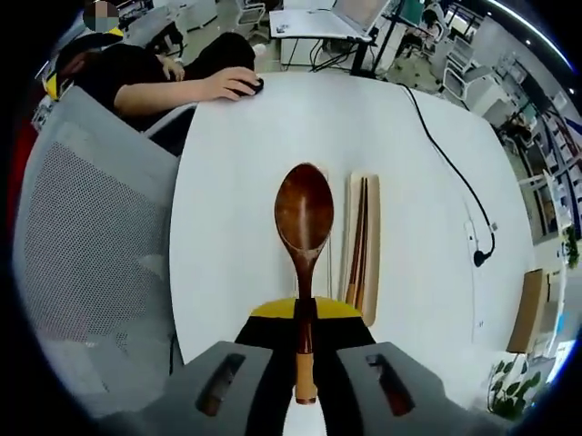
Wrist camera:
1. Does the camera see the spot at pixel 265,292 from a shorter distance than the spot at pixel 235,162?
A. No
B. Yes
B
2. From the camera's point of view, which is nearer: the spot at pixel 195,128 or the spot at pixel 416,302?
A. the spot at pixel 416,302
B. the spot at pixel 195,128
A
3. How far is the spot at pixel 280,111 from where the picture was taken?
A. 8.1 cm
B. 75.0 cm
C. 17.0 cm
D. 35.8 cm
D
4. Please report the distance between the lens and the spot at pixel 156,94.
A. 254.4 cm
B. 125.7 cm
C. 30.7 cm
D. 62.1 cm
C
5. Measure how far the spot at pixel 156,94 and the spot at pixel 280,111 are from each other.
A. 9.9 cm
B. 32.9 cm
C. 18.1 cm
B
